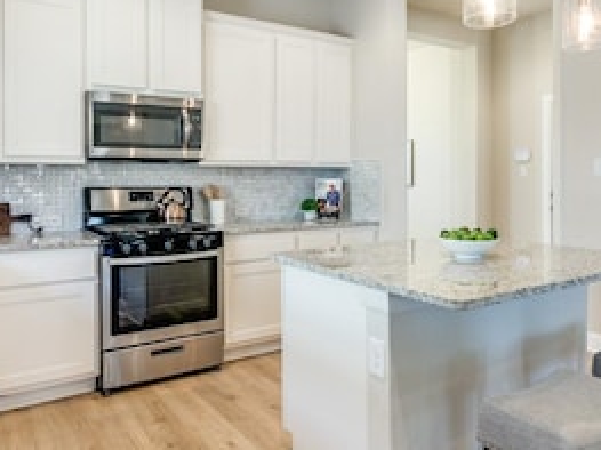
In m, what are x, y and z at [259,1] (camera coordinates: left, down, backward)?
(0.32, -1.82, -4.21)

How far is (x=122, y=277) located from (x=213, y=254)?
1.84ft

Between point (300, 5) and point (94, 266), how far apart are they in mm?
2734

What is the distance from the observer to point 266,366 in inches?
140

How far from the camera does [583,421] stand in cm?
140

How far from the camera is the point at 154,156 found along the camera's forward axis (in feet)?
11.1

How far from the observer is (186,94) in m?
3.48

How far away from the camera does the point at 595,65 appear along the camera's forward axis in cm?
351

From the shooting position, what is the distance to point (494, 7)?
199 cm

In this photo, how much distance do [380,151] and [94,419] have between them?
8.54 ft

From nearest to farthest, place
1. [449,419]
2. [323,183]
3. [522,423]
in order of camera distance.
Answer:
[522,423]
[449,419]
[323,183]

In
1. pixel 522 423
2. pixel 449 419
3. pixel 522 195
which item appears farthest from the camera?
pixel 522 195

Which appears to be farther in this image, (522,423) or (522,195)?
(522,195)

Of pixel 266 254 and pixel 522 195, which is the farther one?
pixel 522 195

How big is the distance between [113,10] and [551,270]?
2.84m

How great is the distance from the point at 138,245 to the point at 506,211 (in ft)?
13.0

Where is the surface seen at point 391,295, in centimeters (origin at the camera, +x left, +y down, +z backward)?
(-30, 22, -175)

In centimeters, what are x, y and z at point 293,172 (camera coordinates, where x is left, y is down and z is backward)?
(5, -45, -441)

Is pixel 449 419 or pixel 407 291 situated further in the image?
pixel 449 419

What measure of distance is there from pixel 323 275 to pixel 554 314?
1.04m

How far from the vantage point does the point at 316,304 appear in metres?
2.13

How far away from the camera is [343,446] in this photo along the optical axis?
2.06m

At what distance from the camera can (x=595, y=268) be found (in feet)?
6.12
